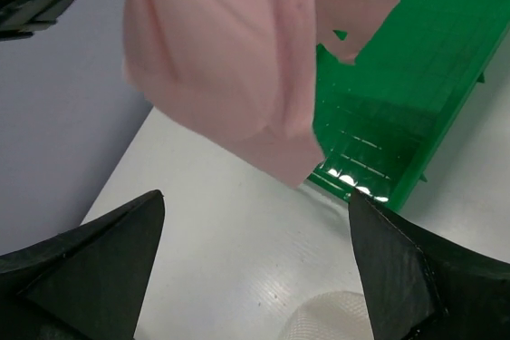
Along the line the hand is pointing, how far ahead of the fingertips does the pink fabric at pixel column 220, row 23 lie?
3.2 in
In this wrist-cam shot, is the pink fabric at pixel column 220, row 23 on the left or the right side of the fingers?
Left
